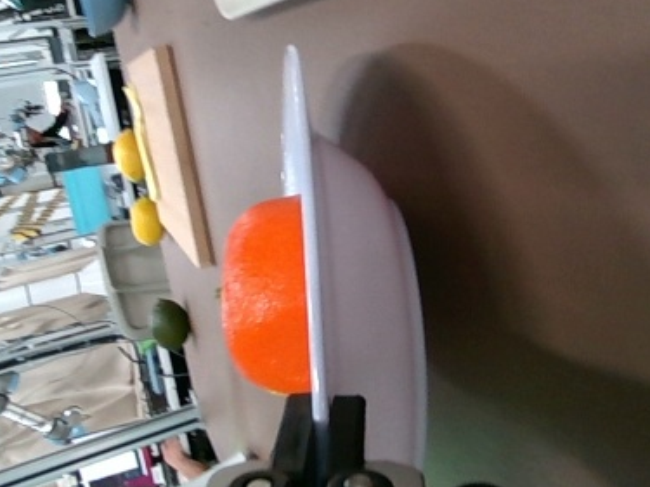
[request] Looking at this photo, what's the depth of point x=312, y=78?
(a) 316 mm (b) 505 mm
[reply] (a) 316 mm
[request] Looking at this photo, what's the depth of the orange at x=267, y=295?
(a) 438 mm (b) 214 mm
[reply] (b) 214 mm
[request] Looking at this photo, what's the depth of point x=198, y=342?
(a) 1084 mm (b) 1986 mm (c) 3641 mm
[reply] (a) 1084 mm
